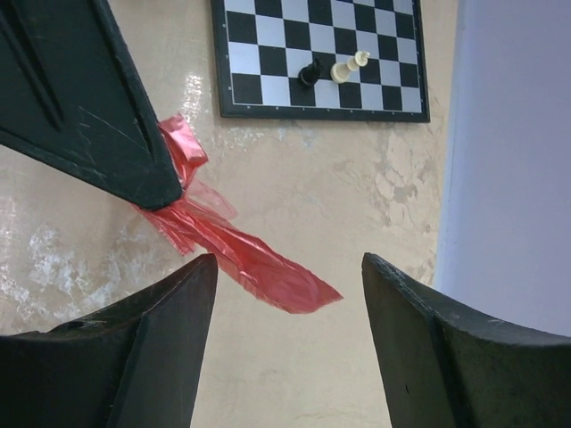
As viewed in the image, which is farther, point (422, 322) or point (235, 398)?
point (235, 398)

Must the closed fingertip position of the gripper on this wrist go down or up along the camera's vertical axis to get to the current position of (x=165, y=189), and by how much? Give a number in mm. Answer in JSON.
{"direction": "up", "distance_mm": 27}

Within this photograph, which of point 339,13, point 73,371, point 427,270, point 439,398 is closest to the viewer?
point 73,371

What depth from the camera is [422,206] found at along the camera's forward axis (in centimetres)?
54.3

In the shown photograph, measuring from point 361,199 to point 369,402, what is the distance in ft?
0.953

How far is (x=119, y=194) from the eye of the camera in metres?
0.104

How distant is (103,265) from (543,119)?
0.579 metres

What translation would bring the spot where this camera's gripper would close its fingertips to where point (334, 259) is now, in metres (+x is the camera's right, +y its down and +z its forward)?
(0.057, 0.037, 0.325)

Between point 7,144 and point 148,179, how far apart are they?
0.035m

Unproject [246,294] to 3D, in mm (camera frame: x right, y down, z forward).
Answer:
(-55, 90, 422)

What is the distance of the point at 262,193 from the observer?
0.432 metres

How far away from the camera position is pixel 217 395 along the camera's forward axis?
40.6 cm

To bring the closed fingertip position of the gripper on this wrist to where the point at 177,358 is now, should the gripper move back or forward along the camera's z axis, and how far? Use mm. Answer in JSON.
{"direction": "back", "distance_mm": 50}

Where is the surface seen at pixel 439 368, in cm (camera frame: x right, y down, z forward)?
(3.1, 3.2, 7.3)

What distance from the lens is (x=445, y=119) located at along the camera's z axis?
0.565 m

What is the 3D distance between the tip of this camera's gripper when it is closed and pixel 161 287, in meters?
0.059

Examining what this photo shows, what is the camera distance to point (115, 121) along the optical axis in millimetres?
100

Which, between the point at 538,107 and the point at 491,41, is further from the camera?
the point at 491,41

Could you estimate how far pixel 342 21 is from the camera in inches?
18.03

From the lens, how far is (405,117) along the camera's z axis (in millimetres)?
504

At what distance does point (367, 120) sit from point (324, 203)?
5.03 inches

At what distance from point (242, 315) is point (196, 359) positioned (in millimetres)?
310

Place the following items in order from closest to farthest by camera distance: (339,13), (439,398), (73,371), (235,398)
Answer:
1. (73,371)
2. (439,398)
3. (235,398)
4. (339,13)

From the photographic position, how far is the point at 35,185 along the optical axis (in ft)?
1.097

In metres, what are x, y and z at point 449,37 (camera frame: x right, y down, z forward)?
(0.257, -0.298, 0.570)

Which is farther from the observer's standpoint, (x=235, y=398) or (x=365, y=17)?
(x=365, y=17)

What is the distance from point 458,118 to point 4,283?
2.130 feet
